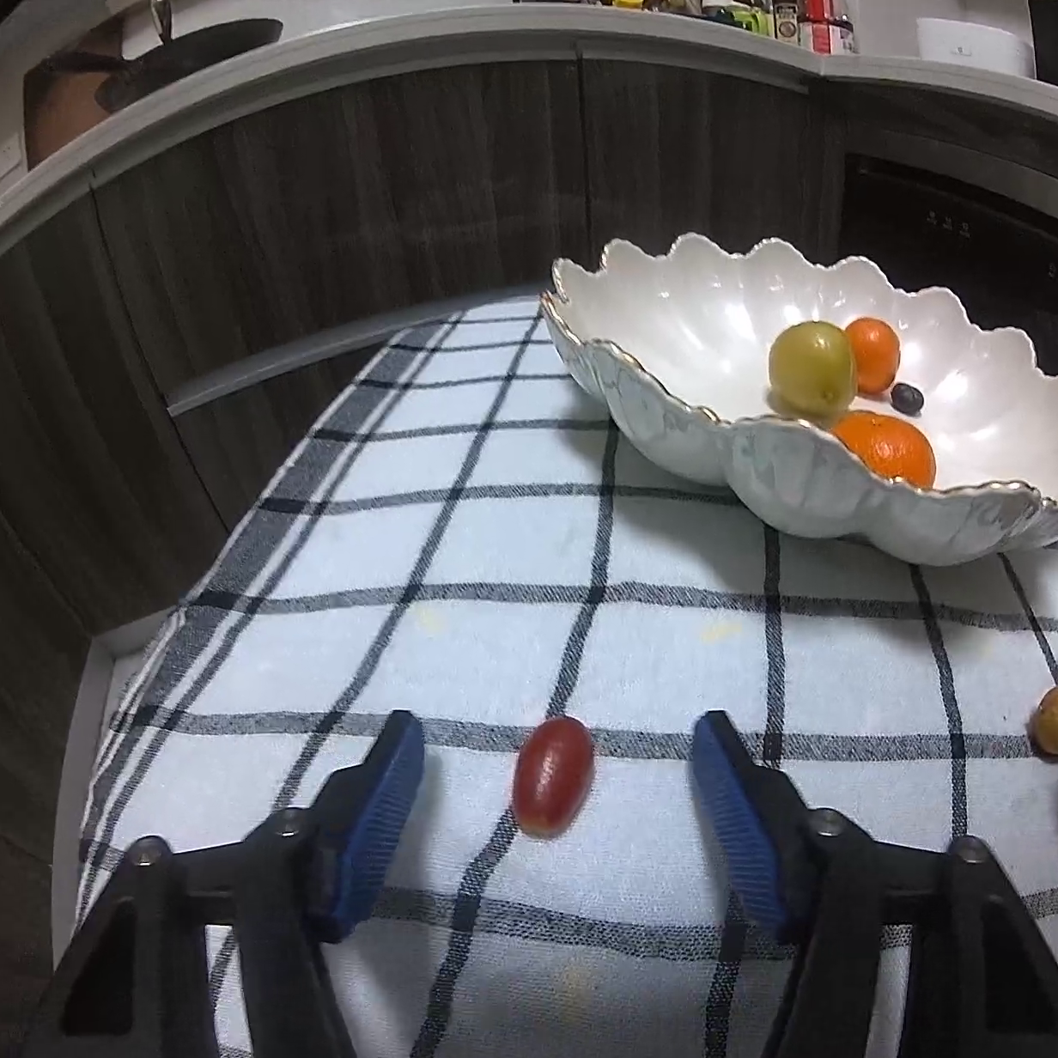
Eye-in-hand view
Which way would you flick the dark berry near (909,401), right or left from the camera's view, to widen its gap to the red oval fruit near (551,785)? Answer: Right
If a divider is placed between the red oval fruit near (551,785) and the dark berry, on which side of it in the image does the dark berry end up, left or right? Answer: Right
